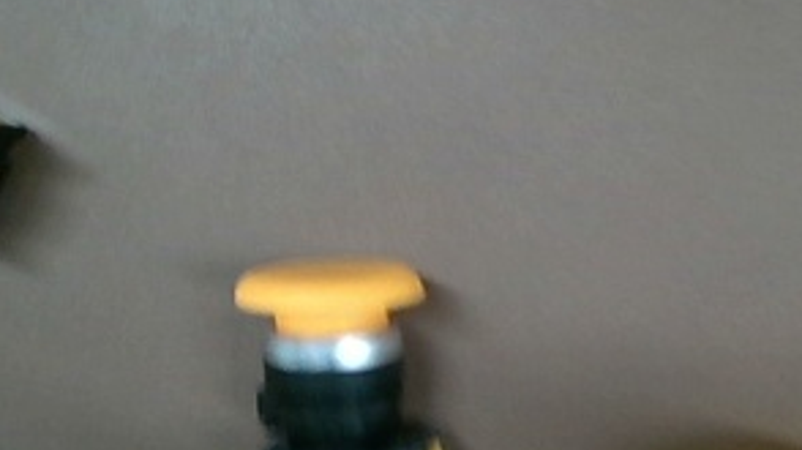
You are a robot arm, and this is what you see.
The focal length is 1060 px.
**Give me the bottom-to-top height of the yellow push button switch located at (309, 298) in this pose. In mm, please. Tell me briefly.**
It stands 27 mm high.

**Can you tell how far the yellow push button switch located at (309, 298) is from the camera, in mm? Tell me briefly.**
The camera is 215 mm from the yellow push button switch located at (309, 298).

